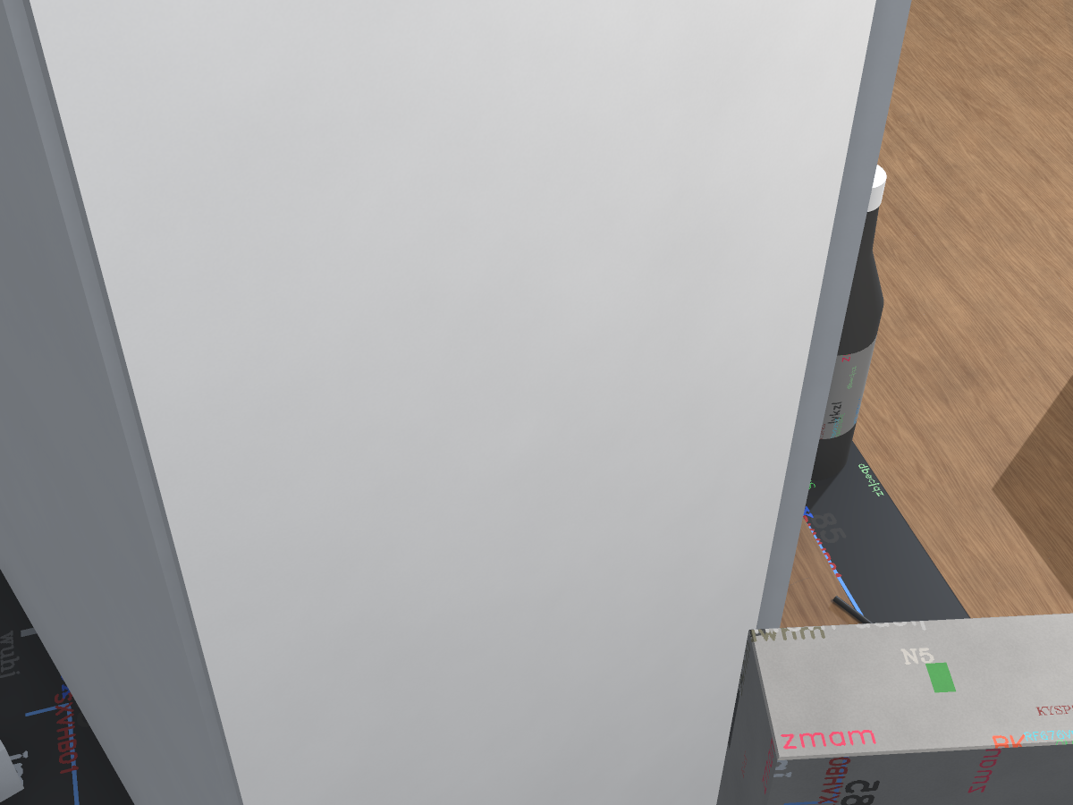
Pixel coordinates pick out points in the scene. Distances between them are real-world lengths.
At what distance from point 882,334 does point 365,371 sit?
1719 mm

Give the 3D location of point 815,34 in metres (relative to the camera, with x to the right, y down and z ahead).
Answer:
(0.079, -0.105, 0.396)

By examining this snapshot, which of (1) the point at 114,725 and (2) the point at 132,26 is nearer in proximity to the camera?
(2) the point at 132,26

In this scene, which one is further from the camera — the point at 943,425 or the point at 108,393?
the point at 943,425

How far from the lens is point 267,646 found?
1.339 ft

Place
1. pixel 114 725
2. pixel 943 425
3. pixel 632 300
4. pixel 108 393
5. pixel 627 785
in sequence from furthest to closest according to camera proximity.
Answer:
pixel 943 425, pixel 114 725, pixel 627 785, pixel 632 300, pixel 108 393

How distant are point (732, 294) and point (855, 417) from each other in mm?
507

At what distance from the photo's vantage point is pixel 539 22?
331mm

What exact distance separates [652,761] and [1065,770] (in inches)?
7.59

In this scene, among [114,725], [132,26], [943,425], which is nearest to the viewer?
[132,26]

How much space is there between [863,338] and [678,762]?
1.102ft

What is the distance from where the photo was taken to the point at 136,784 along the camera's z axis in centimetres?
71.3

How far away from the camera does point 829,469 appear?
37.46 inches

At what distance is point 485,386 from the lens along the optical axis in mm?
399

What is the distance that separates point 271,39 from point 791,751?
12.04 inches

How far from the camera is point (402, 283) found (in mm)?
354

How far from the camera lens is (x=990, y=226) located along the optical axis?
2181 millimetres

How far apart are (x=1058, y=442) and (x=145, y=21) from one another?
1.75 metres

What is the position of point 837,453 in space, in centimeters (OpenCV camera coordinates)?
(20.4, 3.5, 94.4)

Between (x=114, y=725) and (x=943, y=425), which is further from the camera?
(x=943, y=425)

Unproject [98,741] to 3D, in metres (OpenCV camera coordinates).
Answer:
(-0.252, 0.196, 0.804)

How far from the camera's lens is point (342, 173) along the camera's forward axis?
0.32 meters

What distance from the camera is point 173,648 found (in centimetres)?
41.2
